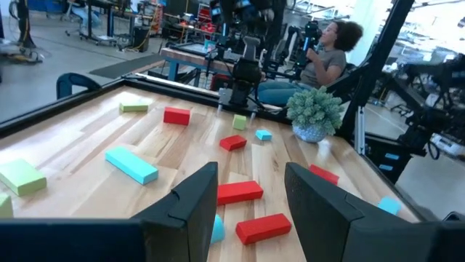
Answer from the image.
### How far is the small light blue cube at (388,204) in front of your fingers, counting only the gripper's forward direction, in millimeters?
The small light blue cube at (388,204) is 257 mm ahead.

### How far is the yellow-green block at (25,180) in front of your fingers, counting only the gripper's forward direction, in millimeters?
The yellow-green block at (25,180) is 148 mm ahead.

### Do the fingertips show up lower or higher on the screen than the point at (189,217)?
In the image, the fingertips appear higher than the point at (189,217).

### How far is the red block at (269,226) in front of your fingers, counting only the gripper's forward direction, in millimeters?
The red block at (269,226) is 151 mm ahead.

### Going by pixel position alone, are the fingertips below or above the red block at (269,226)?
In the image, the fingertips are above the red block at (269,226).

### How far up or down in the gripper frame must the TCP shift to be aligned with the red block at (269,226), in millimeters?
For the arm to point straight at the red block at (269,226), its up/down shift in the gripper's frame is 164 mm down.

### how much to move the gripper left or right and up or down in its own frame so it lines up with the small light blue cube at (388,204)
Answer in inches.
The alignment correction needed for the small light blue cube at (388,204) in the gripper's frame is 10.6 in to the right and 8.3 in down.

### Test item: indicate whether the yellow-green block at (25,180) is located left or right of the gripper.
Left.

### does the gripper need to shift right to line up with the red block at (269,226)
Yes.

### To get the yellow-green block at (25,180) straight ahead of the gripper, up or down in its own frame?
In the gripper's own frame, the vertical direction toward the yellow-green block at (25,180) is down.

